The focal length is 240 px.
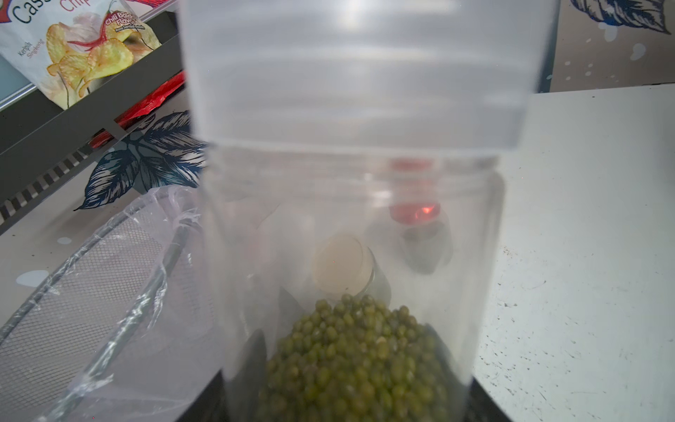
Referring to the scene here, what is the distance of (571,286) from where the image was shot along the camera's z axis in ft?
0.909

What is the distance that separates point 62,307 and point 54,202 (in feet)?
0.883

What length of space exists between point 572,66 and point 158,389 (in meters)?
0.781

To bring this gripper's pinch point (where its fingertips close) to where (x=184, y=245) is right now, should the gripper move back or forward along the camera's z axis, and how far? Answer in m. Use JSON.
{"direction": "forward", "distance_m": 0.084}

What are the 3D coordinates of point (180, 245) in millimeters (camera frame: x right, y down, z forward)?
(-116, 27, 178)

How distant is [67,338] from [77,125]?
23.7 centimetres

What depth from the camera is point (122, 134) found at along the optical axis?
338 millimetres

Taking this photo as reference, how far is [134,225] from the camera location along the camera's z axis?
0.291 meters

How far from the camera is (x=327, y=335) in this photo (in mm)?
91

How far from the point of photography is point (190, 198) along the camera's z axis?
0.234 m

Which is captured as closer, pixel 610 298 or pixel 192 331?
pixel 192 331

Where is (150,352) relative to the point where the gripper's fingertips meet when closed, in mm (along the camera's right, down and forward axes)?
(-114, 34, 50)

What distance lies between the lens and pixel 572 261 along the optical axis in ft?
0.954

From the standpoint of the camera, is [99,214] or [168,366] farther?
[99,214]

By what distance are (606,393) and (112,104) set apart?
63.1 centimetres

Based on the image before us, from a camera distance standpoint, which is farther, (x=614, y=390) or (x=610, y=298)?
(x=610, y=298)

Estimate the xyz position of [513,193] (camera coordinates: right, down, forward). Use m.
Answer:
(0.284, -0.020, 0.378)

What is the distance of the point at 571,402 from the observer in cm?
22.5

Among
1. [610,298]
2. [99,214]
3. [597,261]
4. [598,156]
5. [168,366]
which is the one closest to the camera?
[168,366]

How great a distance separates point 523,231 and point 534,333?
13.0cm

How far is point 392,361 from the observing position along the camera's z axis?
0.177 ft

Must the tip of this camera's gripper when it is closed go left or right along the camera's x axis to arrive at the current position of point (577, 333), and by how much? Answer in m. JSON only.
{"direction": "right", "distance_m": 0.258}

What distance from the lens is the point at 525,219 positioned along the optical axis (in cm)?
34.5

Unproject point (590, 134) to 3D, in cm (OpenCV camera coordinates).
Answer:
(41.0, -10.9, 38.1)

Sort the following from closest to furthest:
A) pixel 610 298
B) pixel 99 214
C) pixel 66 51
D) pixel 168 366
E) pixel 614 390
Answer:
pixel 168 366 → pixel 614 390 → pixel 610 298 → pixel 66 51 → pixel 99 214

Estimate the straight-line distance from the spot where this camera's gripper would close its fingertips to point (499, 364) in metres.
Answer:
0.273

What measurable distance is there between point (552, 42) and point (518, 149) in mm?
248
